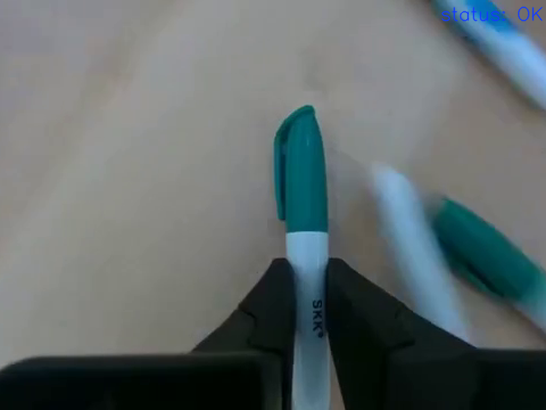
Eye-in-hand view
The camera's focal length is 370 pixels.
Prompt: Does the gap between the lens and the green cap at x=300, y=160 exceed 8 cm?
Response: yes

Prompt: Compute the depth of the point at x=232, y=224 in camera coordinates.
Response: 10.8 cm

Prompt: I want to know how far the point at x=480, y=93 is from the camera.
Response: 11.2 cm

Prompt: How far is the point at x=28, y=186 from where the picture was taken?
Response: 11.0 cm

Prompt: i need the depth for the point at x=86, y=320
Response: 10.5 cm

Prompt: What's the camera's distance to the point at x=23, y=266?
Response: 10.7 cm

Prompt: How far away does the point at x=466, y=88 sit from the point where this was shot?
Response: 11.2 cm

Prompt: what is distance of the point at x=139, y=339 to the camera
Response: 10.4 cm

